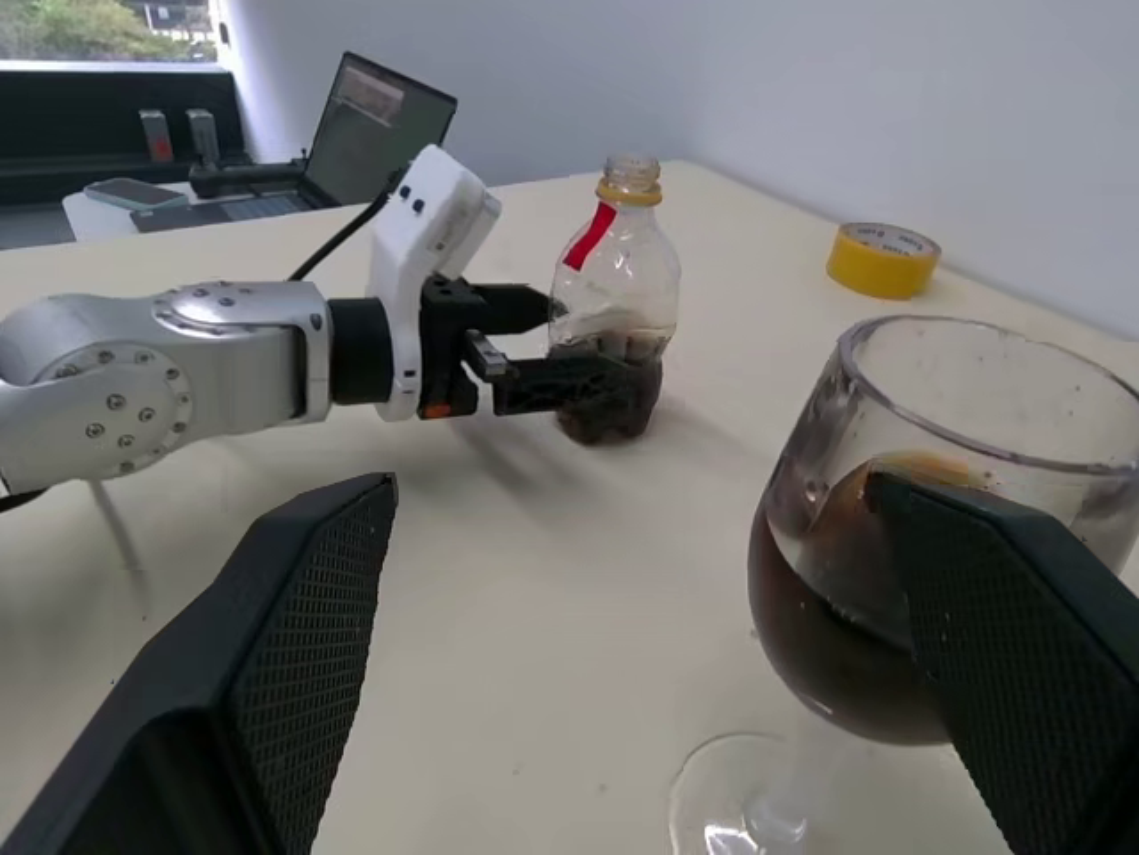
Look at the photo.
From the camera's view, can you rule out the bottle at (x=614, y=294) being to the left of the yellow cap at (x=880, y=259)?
no
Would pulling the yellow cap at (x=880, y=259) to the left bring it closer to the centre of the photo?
yes
